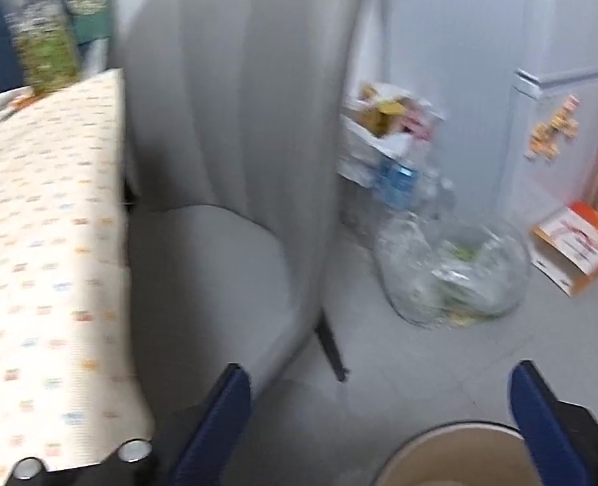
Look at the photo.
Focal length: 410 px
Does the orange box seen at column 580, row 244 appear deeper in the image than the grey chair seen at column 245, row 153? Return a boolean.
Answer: true
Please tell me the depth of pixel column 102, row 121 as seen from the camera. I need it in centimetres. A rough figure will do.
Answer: 40 centimetres
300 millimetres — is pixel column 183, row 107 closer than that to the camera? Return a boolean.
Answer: false
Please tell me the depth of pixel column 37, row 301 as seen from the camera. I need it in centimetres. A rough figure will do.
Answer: 21 centimetres
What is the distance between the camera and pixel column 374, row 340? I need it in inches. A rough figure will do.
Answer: 39 inches
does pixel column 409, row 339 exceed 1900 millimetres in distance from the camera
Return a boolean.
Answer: false
